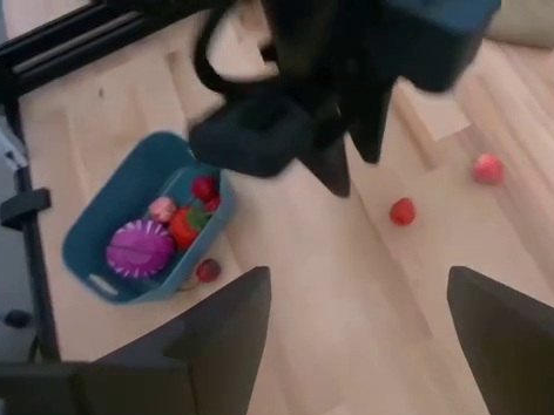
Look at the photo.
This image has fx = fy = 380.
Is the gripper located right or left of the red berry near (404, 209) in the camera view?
left
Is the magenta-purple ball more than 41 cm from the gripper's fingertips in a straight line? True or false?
false
